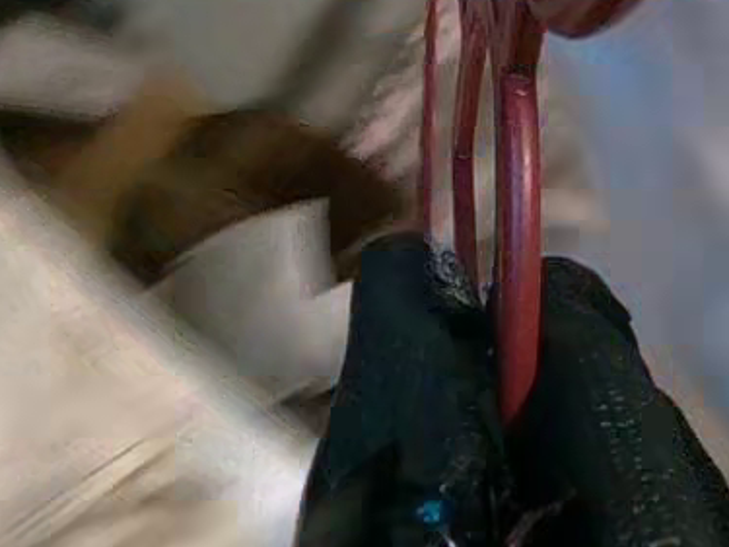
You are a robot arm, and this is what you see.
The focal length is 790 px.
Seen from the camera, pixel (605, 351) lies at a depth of 69 mm.
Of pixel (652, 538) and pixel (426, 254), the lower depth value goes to pixel (652, 538).
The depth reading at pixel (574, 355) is 69 mm.
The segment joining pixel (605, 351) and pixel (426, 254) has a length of 21 mm.
